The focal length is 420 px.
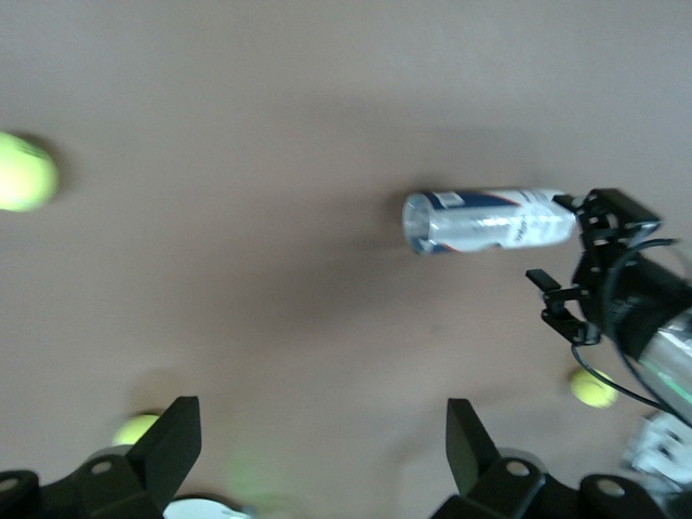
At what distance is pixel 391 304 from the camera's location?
59.3cm

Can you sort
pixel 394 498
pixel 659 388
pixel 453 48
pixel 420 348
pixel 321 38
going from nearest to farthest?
pixel 659 388 → pixel 321 38 → pixel 453 48 → pixel 420 348 → pixel 394 498

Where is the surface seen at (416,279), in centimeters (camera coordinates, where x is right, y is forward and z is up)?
(9.5, 58.9, -2.2)

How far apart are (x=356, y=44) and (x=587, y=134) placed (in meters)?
0.351

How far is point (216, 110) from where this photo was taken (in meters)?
0.432

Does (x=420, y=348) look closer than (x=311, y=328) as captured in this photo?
No

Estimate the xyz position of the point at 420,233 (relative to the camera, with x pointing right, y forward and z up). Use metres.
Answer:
(0.084, 0.500, 0.037)

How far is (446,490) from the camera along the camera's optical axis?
81.2 centimetres

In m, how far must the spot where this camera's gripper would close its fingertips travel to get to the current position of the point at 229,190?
0.358

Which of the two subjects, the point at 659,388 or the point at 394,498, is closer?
the point at 659,388

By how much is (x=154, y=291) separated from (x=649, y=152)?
71.4cm

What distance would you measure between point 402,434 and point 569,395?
0.348m

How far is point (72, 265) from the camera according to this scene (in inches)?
17.81

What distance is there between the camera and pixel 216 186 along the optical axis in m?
0.462

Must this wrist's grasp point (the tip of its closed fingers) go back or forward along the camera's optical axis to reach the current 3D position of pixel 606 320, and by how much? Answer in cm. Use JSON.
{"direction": "forward", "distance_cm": 22.8}

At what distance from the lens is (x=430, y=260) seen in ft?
1.909

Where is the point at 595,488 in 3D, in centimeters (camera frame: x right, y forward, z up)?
(5.8, 9.8, -5.3)

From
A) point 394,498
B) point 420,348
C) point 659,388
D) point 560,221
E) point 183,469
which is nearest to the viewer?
point 183,469

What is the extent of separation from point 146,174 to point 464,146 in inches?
14.69

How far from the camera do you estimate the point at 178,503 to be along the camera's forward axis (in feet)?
2.024

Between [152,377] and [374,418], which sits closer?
[152,377]

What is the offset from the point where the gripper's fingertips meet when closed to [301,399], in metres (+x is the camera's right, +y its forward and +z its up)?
(-0.061, 0.452, -0.137)

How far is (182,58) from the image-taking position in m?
0.405

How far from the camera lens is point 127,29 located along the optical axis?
38.3cm

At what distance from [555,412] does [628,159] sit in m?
0.486

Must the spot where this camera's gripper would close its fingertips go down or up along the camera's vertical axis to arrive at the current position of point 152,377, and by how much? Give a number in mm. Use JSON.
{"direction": "down", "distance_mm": 83}

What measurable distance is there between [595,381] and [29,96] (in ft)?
2.905
